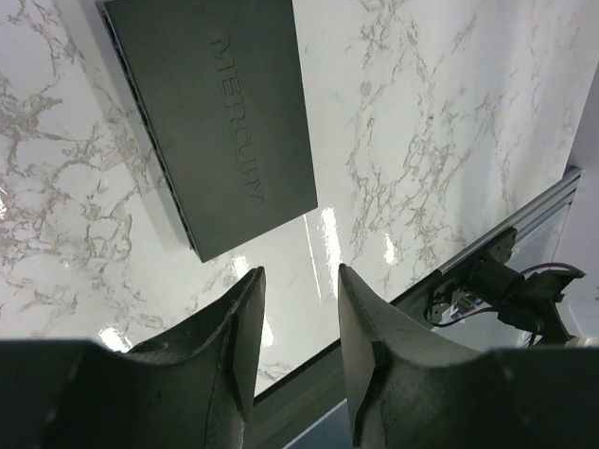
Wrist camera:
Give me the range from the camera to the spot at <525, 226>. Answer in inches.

Around 24.7 in.

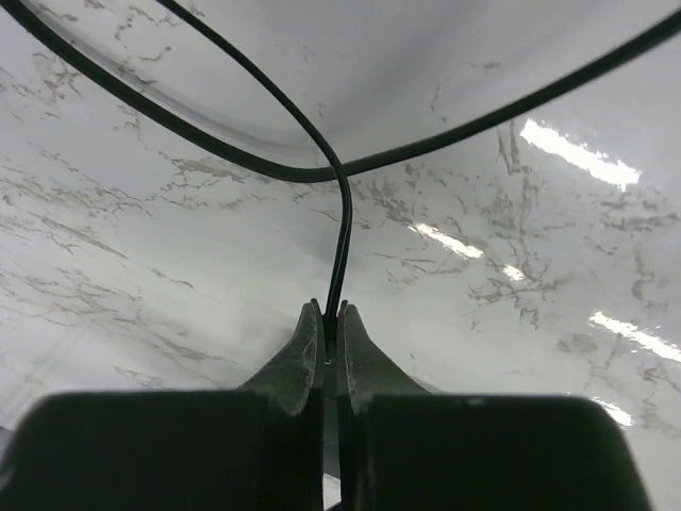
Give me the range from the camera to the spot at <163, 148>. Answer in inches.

Around 5.8 in.

